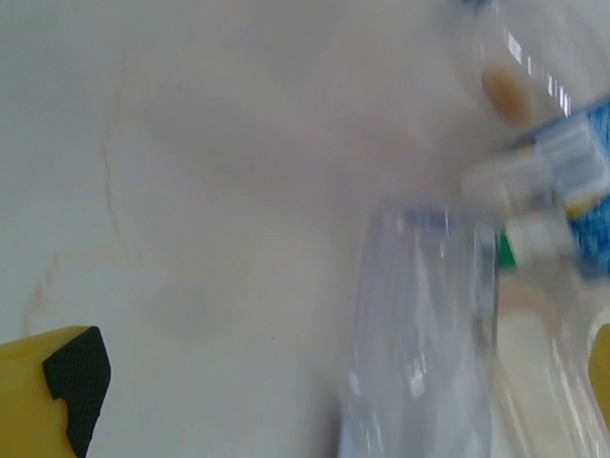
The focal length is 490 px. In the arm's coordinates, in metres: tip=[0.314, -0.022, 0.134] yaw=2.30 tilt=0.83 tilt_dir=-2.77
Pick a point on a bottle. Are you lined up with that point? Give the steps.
Bottle: at (532, 57)
Going straight down, the gripper lands at: (246, 338)
Error right in the picture ≈ 0.130 m
Error up in the picture ≈ 0.132 m
Picture right, in the arm's axes = (cos(yaw), sin(yaw)) = (cos(2.30), sin(2.30)) = (-0.666, 0.746)
Picture up, in the arm's axes = (-sin(yaw), cos(yaw)) = (-0.746, -0.666)
Move = error right × picture right + error up × picture up = 0.130 × (-0.666, 0.746) + 0.132 × (-0.746, -0.666) = (-0.185, 0.009) m
Goal = tip + move = (0.314, -0.022) + (-0.185, 0.009) = (0.129, -0.013) m
Distance to move = √((-0.185)² + 0.009²) = 0.185 m
Lined up (within 0.02 m)? 0.185 ≥ 0.02, so no
